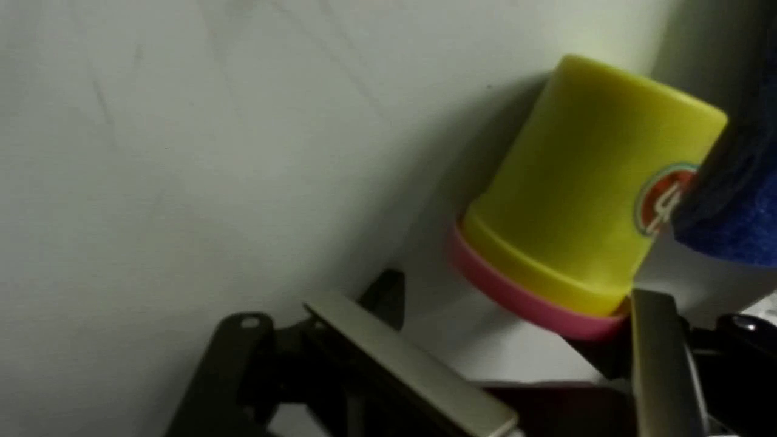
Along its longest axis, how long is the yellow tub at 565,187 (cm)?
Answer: 5.8 centimeters
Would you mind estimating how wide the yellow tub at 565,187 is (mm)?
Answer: 39 millimeters
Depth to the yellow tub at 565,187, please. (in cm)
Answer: 10.0 centimeters
